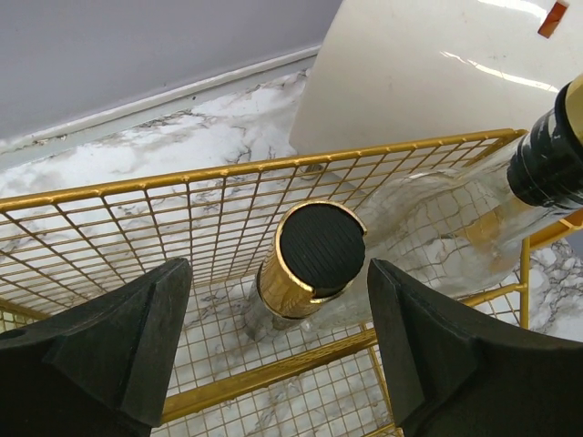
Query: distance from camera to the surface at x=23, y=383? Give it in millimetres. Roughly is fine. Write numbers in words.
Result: fifty-eight millimetres
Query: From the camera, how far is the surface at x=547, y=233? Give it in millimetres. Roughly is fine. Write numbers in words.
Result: two hundred fifty millimetres
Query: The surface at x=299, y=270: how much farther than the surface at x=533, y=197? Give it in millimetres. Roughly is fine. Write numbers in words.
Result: forty-nine millimetres
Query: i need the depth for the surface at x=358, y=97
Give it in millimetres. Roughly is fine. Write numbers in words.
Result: two hundred forty millimetres
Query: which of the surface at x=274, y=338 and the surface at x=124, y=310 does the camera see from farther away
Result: the surface at x=274, y=338
